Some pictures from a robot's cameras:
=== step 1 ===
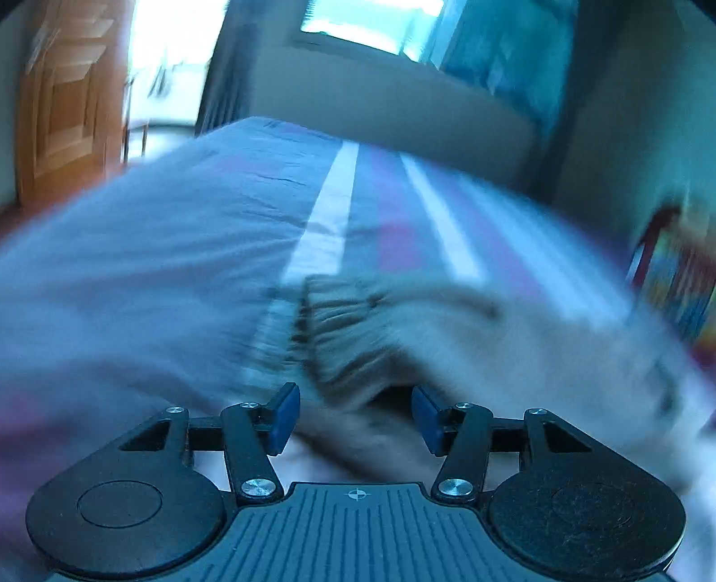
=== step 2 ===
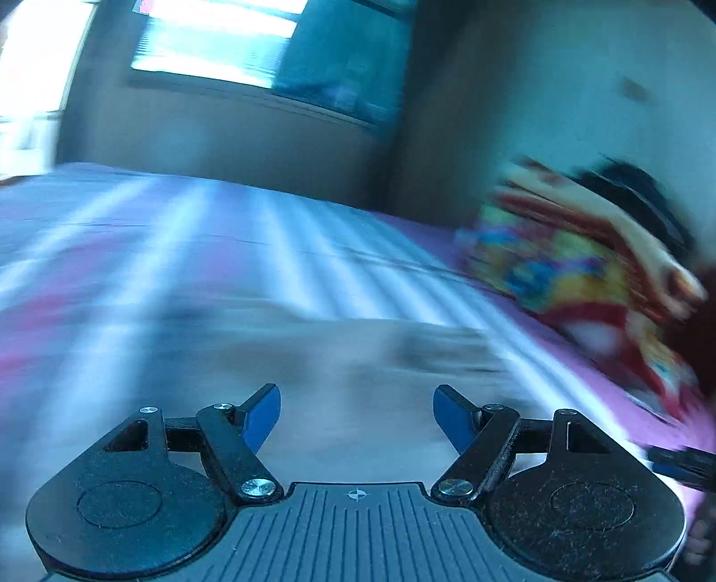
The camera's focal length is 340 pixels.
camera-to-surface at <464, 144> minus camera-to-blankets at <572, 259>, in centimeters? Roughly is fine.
113

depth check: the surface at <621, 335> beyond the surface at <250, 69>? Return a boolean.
false

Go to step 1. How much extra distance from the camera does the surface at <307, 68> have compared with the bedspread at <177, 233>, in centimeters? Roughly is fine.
112

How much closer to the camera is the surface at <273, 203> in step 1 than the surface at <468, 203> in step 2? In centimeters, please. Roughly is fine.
130

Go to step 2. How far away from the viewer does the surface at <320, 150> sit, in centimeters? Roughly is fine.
174

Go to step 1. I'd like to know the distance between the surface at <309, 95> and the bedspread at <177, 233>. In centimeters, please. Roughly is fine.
153

